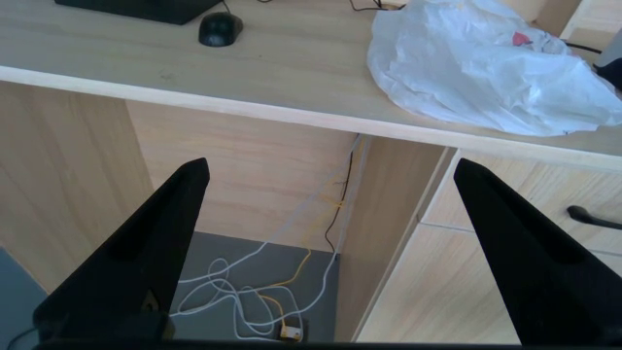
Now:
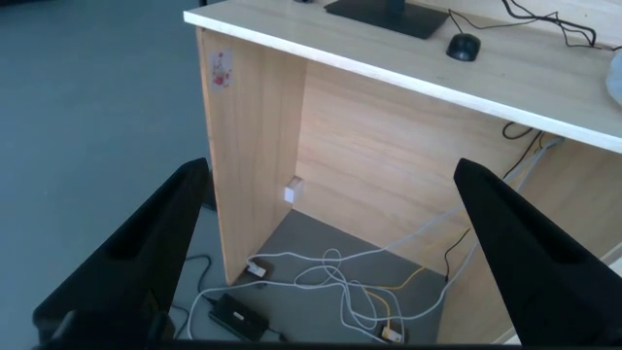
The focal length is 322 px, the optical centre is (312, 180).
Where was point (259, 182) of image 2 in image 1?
[91, 214]
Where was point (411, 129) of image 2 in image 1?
[251, 120]
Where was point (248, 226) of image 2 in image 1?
hidden
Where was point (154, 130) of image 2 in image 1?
out of view
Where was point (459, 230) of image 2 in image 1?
[331, 208]
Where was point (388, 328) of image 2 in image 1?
[284, 326]
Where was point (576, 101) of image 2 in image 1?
[318, 76]
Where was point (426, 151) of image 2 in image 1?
[273, 139]
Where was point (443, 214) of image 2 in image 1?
[314, 197]
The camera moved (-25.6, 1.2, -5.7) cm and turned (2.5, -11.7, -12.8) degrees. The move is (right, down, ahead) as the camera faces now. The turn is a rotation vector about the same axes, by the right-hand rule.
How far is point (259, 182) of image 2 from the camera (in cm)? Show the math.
Match in image 1: (91, 214)
Lens distortion: small
Without the rotation = (91, 214) rotated by (-2.5, 11.7, 12.8) degrees = (173, 186)
Parallax in x = 173 − 259 = -86 px
Pixels from centre = 173 − 312 = -139 px
Depth = (focal length × move right − pixels from centre × move ahead) / parallax = (322 × (-25.6) − (-139) × (-5.7)) / (-86) = (-8243.2 − 792.3) / (-86) = -9035.5 / (-86) = 105.1 cm
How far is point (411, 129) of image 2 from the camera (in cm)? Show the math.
Match in image 1: (251, 120)
Lens distortion: small
Without the rotation = (251, 120) rotated by (-2.5, 11.7, 12.8) degrees = (330, 131)
Parallax in x = 330 − 411 = -81 px
Pixels from centre = 330 − 312 = 18 px
Depth = (focal length × move right − pixels from centre × move ahead) / parallax = (322 × (-25.6) − 18 × (-5.7)) / (-81) = (-8243.2 − (-102.6)) / (-81) = -8140.6 / (-81) = 100.5 cm
